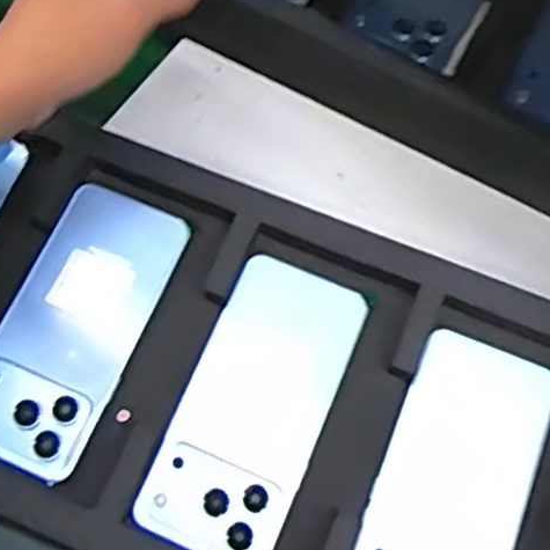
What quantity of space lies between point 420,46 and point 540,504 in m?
0.280

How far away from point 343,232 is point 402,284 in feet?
0.148

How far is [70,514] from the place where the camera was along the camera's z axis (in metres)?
0.408

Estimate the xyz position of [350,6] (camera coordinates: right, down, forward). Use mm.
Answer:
(50, -178, 496)

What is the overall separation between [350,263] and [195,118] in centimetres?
15.5

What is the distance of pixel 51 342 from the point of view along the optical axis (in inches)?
17.13

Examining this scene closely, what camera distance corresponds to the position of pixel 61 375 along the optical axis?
0.429m

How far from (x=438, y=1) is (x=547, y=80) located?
3.72 inches

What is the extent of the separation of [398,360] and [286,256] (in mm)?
86

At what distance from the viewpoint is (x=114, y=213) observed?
45.5 cm

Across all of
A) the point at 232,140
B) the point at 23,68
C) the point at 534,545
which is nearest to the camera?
the point at 23,68

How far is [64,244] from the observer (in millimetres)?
449

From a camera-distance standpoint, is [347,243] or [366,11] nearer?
[347,243]

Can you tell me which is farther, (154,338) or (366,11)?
(366,11)

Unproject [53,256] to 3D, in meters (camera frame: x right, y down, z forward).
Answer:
(-0.129, -0.011, 0.448)

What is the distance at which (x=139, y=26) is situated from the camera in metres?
0.373

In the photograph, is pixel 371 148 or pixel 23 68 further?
pixel 371 148

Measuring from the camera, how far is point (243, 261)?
0.440 meters

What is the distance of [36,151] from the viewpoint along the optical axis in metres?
0.463

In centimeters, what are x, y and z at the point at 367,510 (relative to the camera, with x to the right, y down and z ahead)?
(4.9, 12.3, 41.2)

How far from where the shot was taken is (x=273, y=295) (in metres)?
0.439

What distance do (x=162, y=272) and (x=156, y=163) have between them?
0.066m

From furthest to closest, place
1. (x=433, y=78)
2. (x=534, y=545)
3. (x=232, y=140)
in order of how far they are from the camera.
(x=232, y=140), (x=433, y=78), (x=534, y=545)
